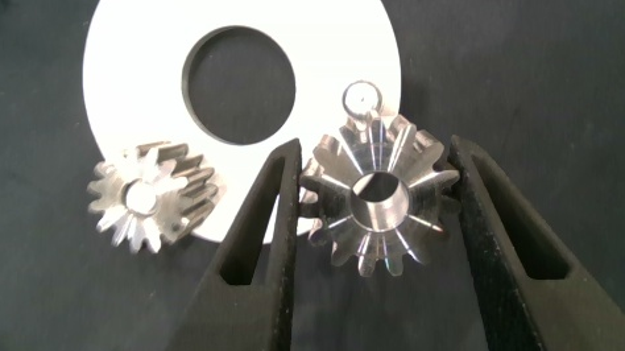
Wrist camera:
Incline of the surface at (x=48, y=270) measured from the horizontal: 0 degrees
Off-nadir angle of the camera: 12 degrees
